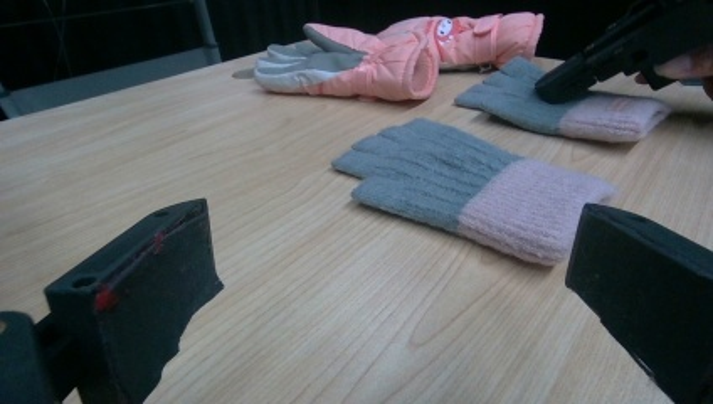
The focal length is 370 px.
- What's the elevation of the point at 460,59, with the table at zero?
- 17 mm
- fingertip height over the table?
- 59 mm
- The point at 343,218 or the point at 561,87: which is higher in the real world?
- the point at 561,87
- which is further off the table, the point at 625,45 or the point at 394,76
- the point at 625,45
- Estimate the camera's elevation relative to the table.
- 130 mm
